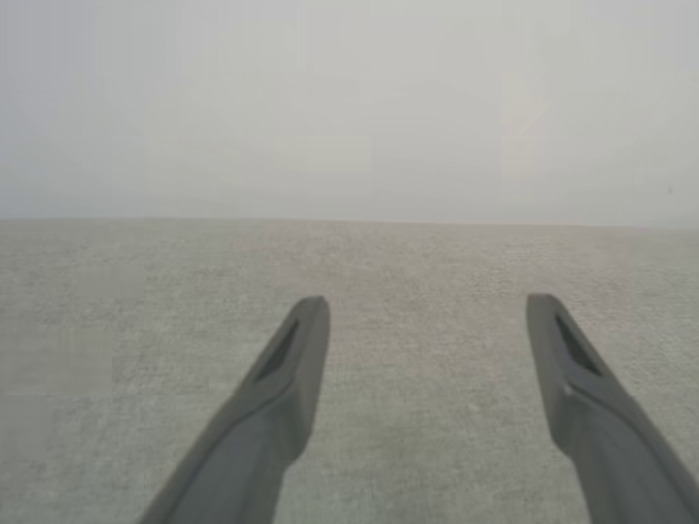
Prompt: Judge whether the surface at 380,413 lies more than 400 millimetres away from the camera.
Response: no

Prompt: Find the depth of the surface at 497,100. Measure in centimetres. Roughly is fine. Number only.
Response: 50

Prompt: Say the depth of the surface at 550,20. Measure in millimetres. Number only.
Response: 454

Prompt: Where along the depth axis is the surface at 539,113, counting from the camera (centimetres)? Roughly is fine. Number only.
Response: 51

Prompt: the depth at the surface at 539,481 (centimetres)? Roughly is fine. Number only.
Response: 18

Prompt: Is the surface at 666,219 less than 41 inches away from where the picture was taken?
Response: yes

